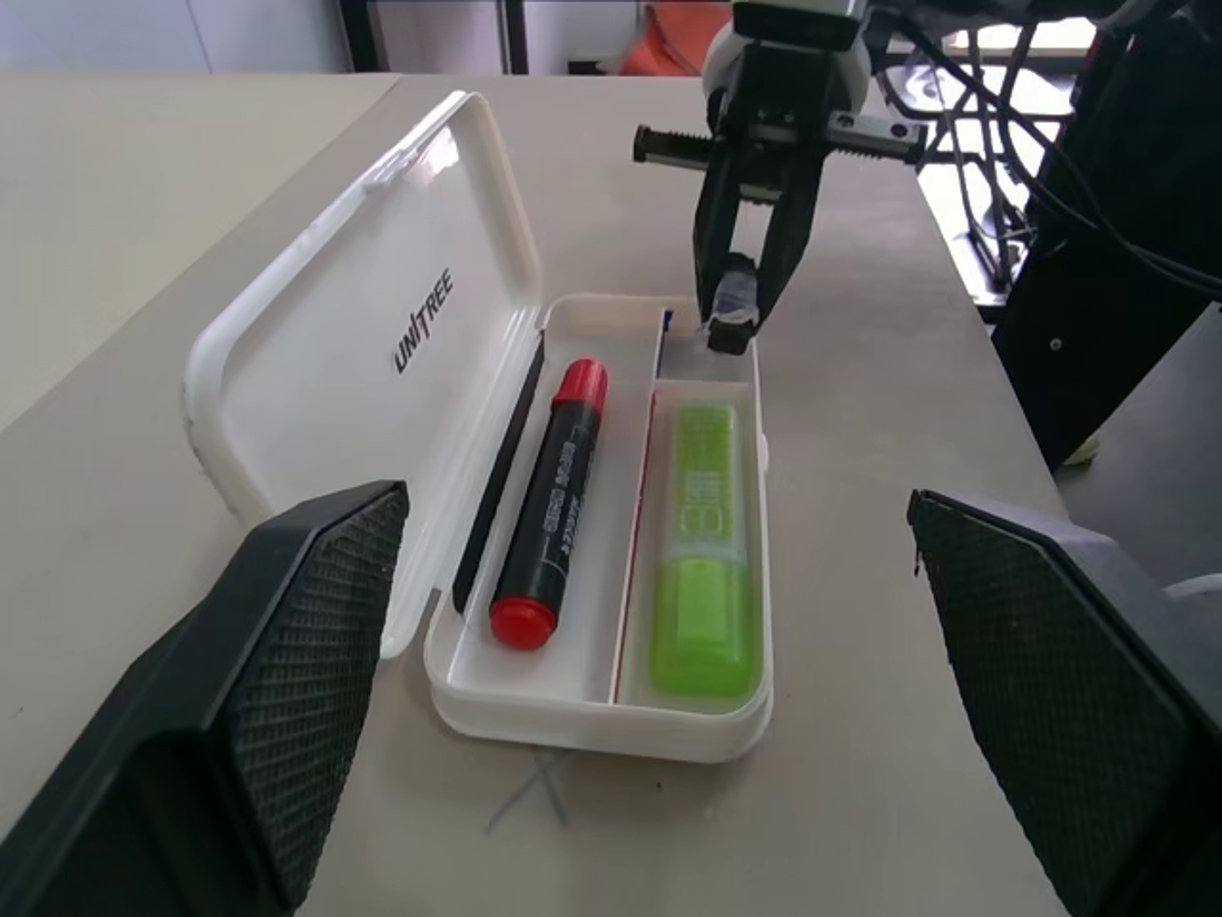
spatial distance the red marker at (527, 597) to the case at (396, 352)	7.6 centimetres
